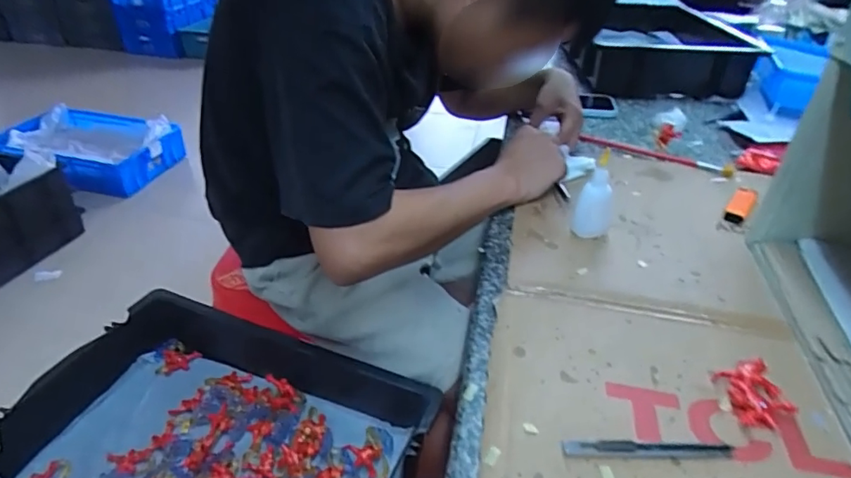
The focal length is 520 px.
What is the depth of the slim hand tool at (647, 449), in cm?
38.0
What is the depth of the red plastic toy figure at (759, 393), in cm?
41.7
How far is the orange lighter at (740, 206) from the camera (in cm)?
65.9
